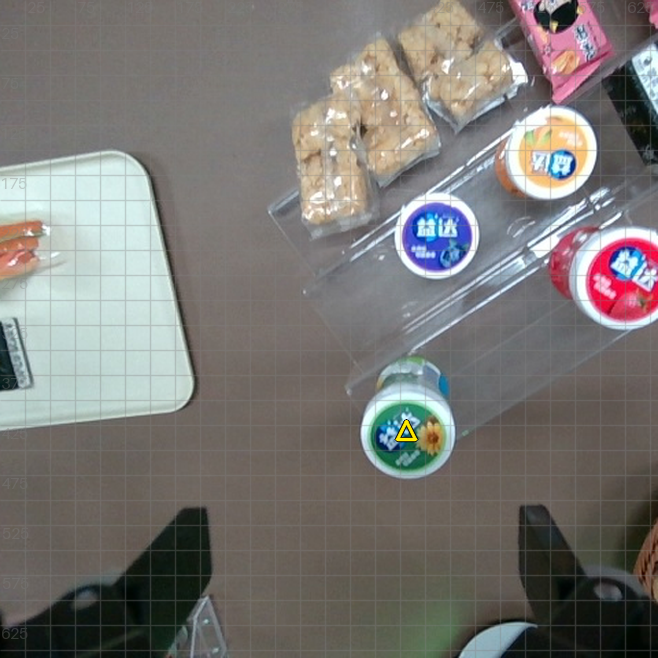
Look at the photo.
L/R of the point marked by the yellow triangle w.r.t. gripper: right
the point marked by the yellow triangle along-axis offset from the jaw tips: 0.146m
